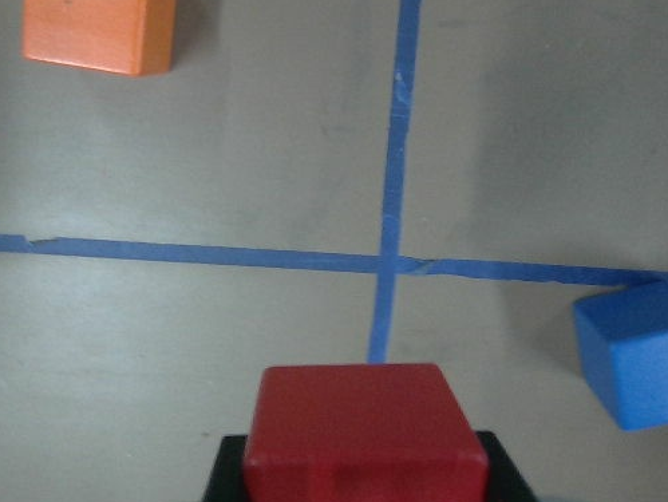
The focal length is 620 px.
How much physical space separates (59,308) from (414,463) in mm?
265

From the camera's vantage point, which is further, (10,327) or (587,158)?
(10,327)

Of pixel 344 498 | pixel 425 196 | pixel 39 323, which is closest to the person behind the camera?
pixel 344 498

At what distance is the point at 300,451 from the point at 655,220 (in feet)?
0.862

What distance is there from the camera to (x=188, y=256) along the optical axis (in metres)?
0.326

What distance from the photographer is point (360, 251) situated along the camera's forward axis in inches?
12.81

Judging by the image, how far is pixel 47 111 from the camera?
0.993 ft

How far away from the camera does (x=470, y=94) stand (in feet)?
0.990

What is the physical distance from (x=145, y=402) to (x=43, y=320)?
73 mm

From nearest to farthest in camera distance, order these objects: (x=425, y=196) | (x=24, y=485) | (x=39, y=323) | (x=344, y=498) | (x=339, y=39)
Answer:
(x=344, y=498)
(x=339, y=39)
(x=425, y=196)
(x=39, y=323)
(x=24, y=485)

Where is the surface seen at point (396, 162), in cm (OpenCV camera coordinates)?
(3.1, -4.4, 31.1)

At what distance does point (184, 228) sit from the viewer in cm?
32.1

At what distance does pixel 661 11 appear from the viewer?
29.1 centimetres

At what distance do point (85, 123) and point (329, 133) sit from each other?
0.401ft

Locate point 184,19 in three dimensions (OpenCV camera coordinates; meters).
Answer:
(-0.071, -0.110, 0.290)

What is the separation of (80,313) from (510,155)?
0.792 feet

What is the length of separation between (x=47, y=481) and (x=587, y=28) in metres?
0.385

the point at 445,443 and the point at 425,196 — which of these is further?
the point at 425,196

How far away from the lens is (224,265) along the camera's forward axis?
0.327m

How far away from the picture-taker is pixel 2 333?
33.9 cm

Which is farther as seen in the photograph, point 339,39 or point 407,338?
point 407,338

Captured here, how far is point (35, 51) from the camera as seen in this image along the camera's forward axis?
0.248 meters

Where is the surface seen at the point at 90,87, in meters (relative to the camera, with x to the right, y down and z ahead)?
(-0.119, -0.080, 0.300)
